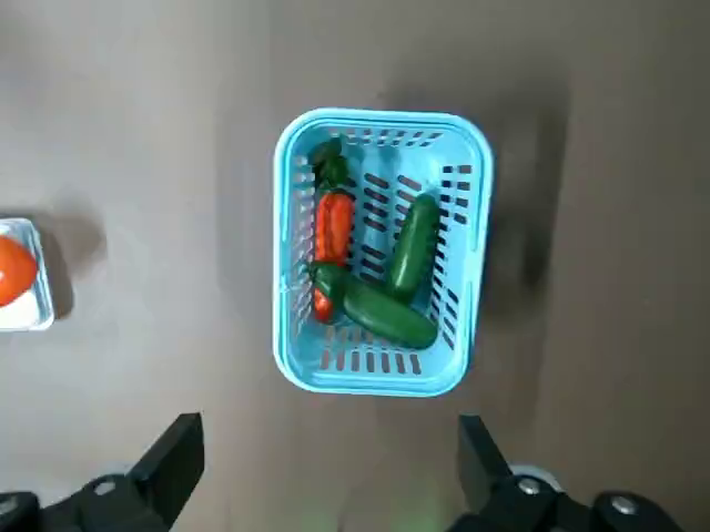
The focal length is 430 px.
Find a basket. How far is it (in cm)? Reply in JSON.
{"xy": [403, 155], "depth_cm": 53.4}
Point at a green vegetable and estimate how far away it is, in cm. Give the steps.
Position in the image: (388, 318)
Edge pixels: (310, 273), (430, 343)
Apparent size = sqrt((430 - 310)^2 + (343 - 273)^2) = 139 px
True size: about 16.4 cm
Distance from the camera = focal length * true size / apparent size = 430 * 16.4 / 139 = 50.7 cm
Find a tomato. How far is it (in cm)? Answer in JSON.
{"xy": [18, 265], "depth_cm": 48.9}
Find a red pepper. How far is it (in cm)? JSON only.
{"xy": [334, 215], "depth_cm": 51.2}
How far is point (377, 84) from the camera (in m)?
0.517
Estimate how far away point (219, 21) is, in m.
0.502
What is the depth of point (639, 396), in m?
0.603
